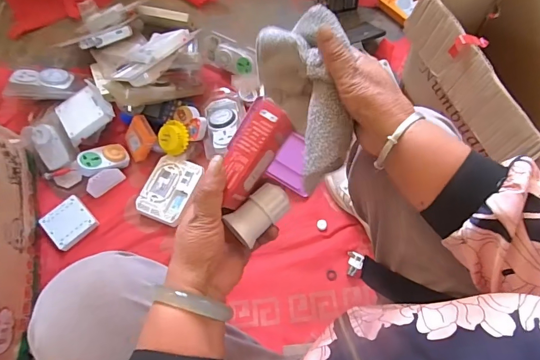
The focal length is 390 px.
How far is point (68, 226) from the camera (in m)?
0.81
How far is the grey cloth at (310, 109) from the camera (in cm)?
38.5
